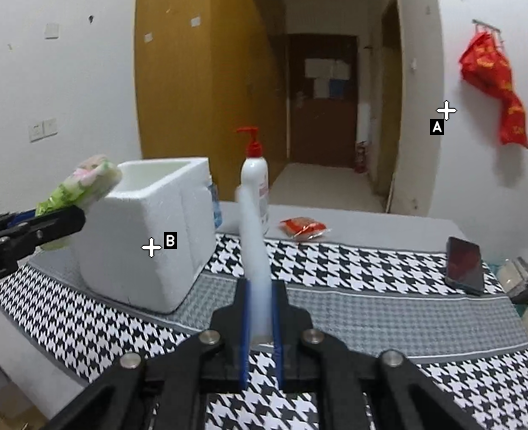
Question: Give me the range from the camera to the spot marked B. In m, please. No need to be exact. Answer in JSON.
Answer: {"value_m": 0.26}

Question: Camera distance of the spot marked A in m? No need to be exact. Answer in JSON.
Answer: {"value_m": 0.99}

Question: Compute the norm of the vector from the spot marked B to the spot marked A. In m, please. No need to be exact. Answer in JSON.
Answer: {"value_m": 1.39}

